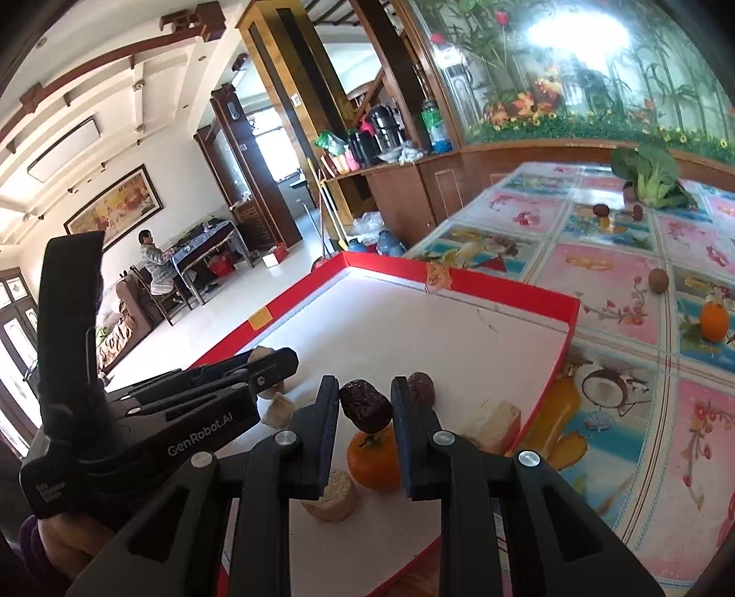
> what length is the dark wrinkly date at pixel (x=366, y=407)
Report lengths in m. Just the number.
0.025
